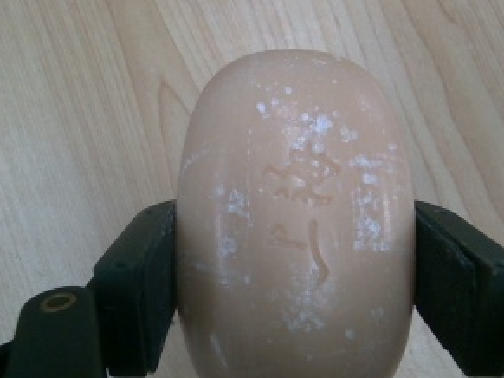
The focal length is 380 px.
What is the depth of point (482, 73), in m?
0.16
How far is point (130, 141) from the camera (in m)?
0.16
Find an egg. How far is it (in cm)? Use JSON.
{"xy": [295, 238], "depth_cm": 7.3}
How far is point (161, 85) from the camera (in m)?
0.16
